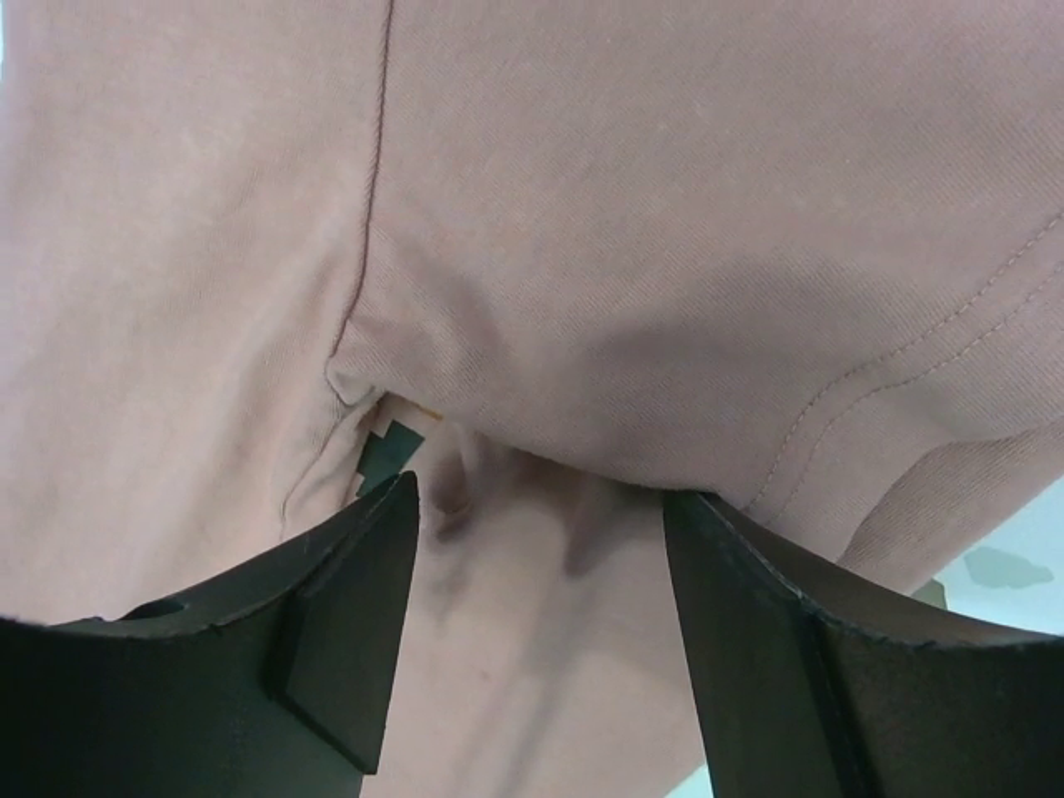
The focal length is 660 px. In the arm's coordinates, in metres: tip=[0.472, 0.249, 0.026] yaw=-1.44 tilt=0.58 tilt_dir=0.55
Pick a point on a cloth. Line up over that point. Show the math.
Cloth: pixel (733, 248)
Going straight down, the gripper lands at: (547, 474)
Gap right in the picture ≈ 0.038 m
Gap up in the picture ≈ 0.056 m
Picture right, in the arm's axes = (cos(yaw), sin(yaw)) = (cos(-1.44), sin(-1.44)) = (0.130, -0.991)
Picture up, in the arm's axes = (-sin(yaw), cos(yaw)) = (0.991, 0.130)
Move = gap right × picture right + gap up × picture up = 0.038 × (0.130, -0.991) + 0.056 × (0.991, 0.130) = (0.060, -0.030) m
New position = tip + move = (0.472, 0.249) + (0.060, -0.030) = (0.532, 0.219) m
Length of the move = √(0.060² + (-0.030)²) = 0.067 m
Lined up before the move (within 0.02 m)? 0.067 ≥ 0.02, so no
